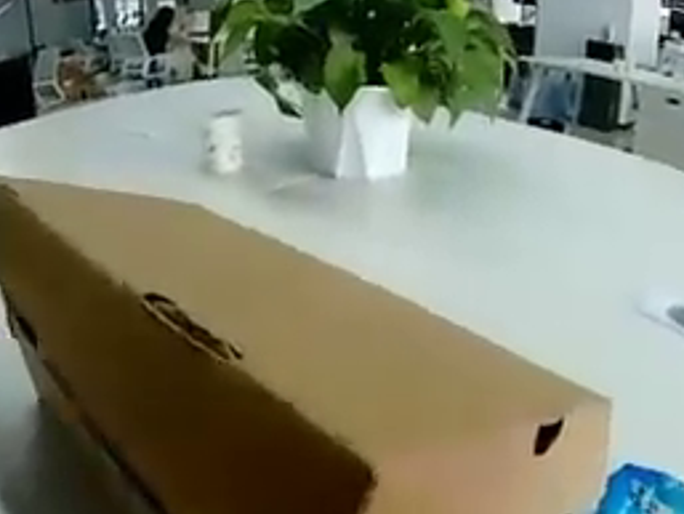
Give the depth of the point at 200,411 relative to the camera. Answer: About 10.9 centimetres
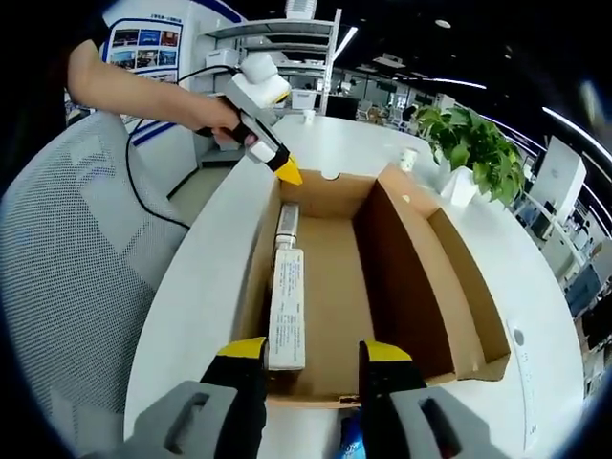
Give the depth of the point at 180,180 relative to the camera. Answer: About 174.0 centimetres
